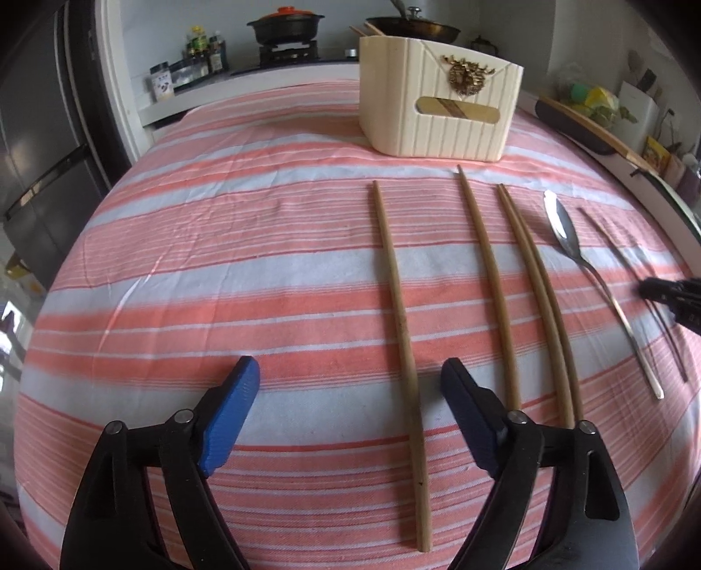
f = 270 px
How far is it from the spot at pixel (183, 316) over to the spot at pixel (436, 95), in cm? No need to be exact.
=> Estimated: 26 cm.
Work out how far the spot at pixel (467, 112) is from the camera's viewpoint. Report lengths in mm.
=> Estimated at 202 mm.
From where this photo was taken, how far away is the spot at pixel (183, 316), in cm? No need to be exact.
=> Close to 13 cm.
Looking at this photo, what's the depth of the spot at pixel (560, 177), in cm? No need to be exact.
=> 25 cm.
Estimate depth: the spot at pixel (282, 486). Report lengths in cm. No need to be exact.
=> Roughly 8 cm from the viewpoint.
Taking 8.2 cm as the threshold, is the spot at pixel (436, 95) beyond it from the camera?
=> Yes
